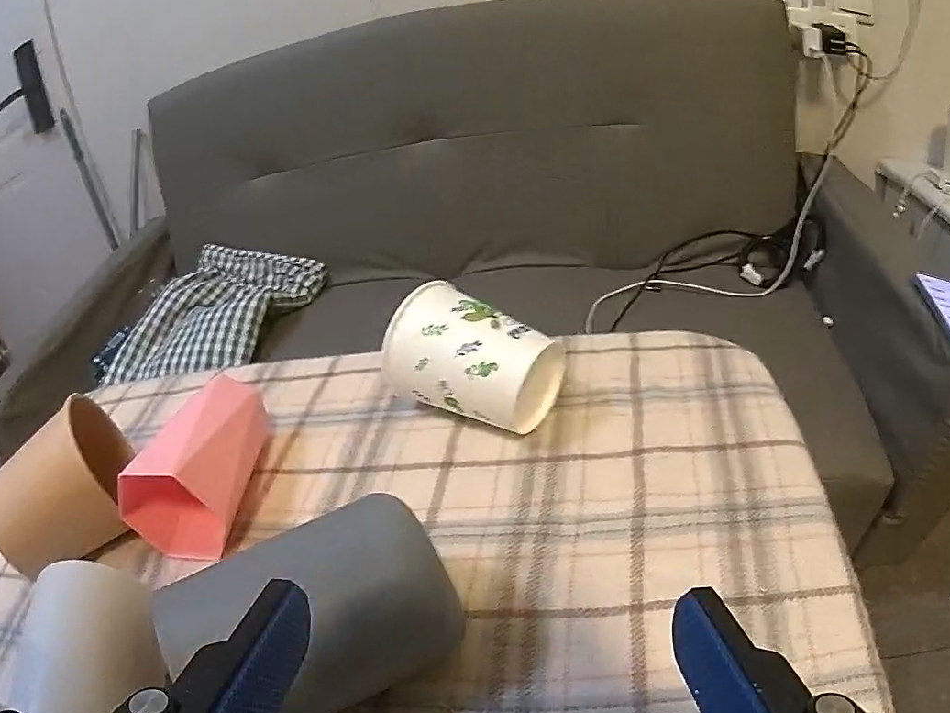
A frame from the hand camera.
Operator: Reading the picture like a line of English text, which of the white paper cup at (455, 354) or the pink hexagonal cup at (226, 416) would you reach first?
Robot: the pink hexagonal cup
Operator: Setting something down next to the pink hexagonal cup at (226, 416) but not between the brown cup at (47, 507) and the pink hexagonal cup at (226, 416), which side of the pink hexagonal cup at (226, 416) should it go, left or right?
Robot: right
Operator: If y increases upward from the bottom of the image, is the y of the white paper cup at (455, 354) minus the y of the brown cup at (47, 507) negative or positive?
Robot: positive
